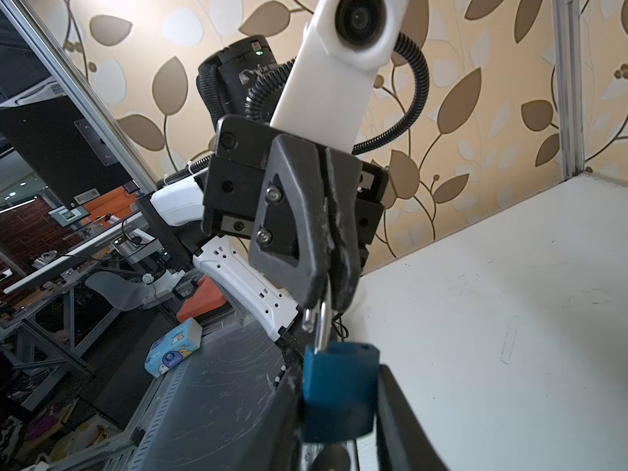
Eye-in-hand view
Between the mid-air blue padlock at (338, 387) and the point at (471, 190), how far is it? Measure in inches. Return JSON.

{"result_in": 30.8}

Depth estimate for the point at (322, 415), please. Measure in inches. Return JSON.

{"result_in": 3.2}

What's the depth to the point at (379, 322)? Measure in inches. Return JSON.

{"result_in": 22.6}

Tell me the distance between the camera and the mid-air blue padlock at (338, 387). Measure in inches. Return JSON.

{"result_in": 3.2}

Calculate the distance from the point at (379, 322) to the point at (530, 53). Measure in inches. Return JSON.

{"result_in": 27.2}

Could you check which is nearer to the camera, the point at (52, 168) or the point at (549, 28)? Return JSON.

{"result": "point at (549, 28)"}

